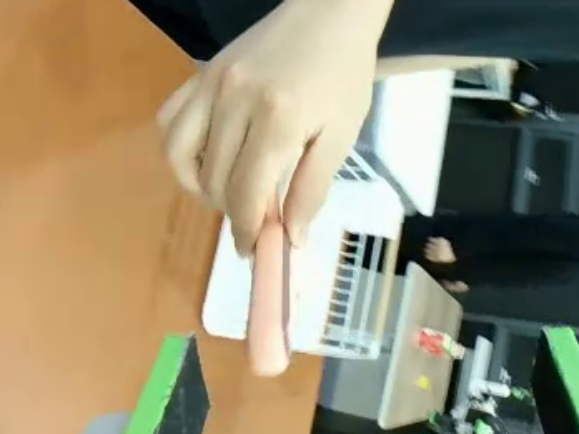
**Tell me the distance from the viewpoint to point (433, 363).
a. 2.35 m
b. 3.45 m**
a

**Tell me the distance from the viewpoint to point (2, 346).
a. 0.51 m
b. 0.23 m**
a

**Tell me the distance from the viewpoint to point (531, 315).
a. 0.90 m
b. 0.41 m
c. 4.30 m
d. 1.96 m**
c

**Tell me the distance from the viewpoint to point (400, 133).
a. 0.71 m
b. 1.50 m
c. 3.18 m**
b

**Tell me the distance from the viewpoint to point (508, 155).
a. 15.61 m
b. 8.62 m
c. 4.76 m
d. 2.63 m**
c

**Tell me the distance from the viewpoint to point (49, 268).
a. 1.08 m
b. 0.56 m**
b

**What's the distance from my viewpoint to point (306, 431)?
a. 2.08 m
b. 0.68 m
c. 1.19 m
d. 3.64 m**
c

